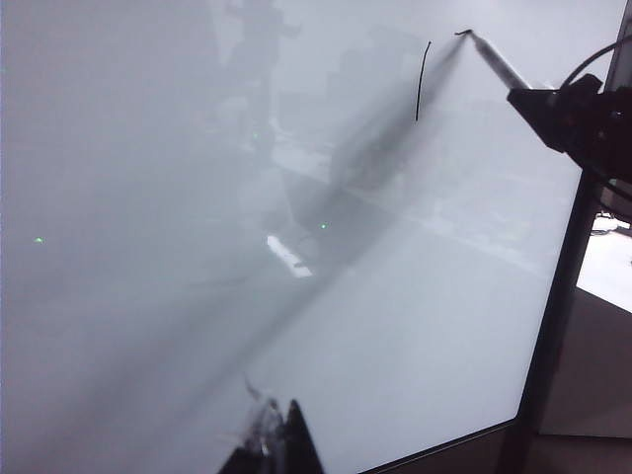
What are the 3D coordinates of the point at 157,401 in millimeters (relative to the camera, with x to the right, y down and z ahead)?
(-160, 157, 433)

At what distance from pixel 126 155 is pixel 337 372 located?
34.2 centimetres

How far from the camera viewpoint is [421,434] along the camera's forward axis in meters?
0.647

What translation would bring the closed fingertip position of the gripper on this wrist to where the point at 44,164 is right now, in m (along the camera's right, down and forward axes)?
(-0.179, -0.088, 0.208)

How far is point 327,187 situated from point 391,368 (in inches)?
10.89

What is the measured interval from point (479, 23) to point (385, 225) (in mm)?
218

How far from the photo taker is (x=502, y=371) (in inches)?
27.21

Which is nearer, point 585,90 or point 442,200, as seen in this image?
point 585,90

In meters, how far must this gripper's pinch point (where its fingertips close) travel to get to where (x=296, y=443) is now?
0.012

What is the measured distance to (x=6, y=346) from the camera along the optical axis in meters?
0.349

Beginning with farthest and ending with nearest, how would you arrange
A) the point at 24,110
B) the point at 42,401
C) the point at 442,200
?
the point at 442,200 > the point at 42,401 > the point at 24,110

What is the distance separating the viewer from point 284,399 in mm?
509

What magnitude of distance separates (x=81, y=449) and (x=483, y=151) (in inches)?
19.98

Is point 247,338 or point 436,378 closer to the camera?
point 247,338

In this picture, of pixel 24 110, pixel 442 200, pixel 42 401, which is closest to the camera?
pixel 24 110

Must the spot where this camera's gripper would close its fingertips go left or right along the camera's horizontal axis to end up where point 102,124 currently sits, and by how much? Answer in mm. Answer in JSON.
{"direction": "left", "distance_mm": 143}

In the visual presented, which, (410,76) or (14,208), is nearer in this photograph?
(14,208)

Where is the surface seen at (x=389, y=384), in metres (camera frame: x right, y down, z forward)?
(0.085, 0.190, 0.583)

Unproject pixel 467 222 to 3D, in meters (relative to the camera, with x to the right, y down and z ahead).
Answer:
(0.172, -0.019, 0.540)

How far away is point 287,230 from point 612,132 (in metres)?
0.271

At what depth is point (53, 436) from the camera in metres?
0.399

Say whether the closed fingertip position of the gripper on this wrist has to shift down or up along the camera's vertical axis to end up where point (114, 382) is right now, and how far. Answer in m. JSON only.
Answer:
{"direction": "down", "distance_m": 0.092}

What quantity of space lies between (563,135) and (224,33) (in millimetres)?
261

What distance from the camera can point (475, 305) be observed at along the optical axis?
610 millimetres

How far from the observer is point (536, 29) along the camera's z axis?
1.573ft

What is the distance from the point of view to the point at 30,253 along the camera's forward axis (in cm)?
32.5

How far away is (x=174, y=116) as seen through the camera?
0.330m
